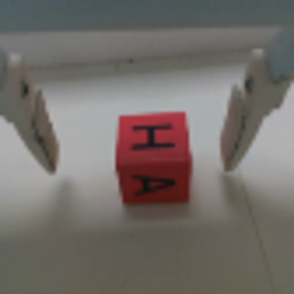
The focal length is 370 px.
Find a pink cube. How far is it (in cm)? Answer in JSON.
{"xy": [152, 159], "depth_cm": 16.1}
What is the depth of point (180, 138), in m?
0.167
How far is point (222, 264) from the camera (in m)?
0.163
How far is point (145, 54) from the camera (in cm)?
26.9
